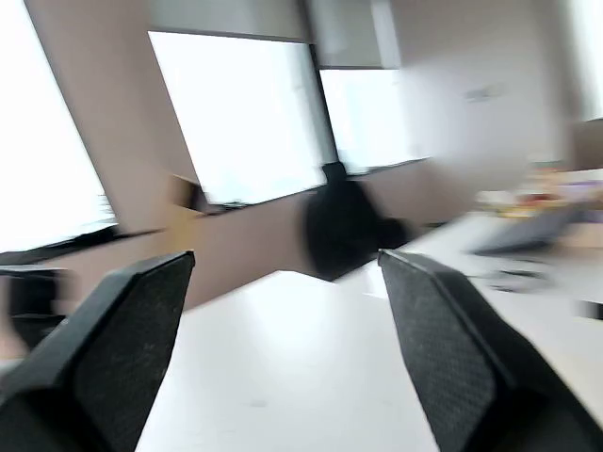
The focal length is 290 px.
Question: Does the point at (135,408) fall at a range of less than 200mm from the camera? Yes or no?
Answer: yes

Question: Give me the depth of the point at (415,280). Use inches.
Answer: roughly 3in

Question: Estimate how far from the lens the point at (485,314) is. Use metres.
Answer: roughly 0.06m

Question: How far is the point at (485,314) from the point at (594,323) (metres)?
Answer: roughly 0.57m

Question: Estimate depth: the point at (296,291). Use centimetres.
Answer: roughly 81cm

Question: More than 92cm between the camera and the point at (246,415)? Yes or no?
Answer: no

